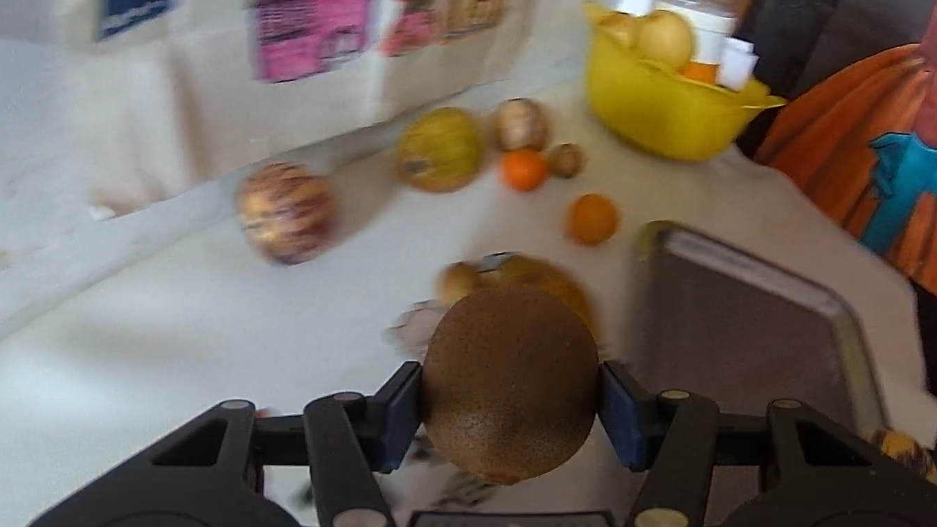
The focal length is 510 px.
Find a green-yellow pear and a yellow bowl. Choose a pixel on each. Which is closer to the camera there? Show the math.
Green-yellow pear: at (440, 150), depth ≈ 30.5 cm
Yellow bowl: at (672, 115), depth ≈ 43.8 cm
Compare the depths: 30.5 < 43.8
Closer: green-yellow pear
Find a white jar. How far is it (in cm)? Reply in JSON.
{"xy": [703, 19], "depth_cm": 41.2}
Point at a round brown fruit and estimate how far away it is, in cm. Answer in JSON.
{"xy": [510, 386], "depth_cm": 12.6}
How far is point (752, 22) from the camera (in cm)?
69.6
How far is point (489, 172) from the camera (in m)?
0.382
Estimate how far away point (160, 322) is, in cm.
19.9
